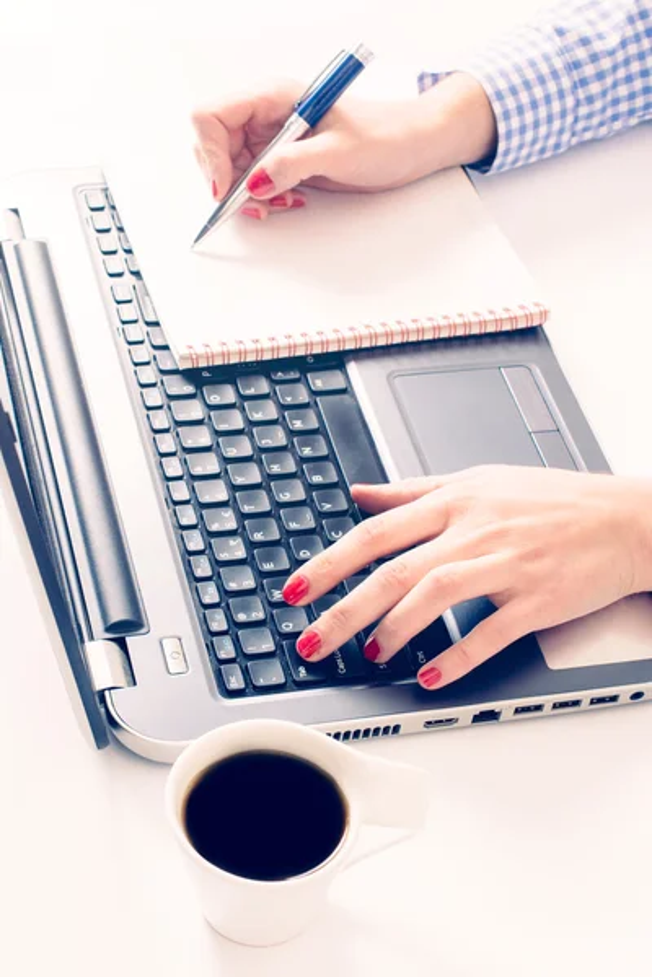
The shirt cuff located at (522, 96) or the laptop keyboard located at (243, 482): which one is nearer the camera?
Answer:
laptop keyboard
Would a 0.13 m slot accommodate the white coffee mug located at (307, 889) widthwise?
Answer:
yes
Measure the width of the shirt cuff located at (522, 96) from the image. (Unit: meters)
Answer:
0.077
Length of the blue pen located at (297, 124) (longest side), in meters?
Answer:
0.148
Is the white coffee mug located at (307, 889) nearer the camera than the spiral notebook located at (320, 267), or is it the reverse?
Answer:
white coffee mug
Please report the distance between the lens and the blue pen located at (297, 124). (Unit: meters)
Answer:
0.987
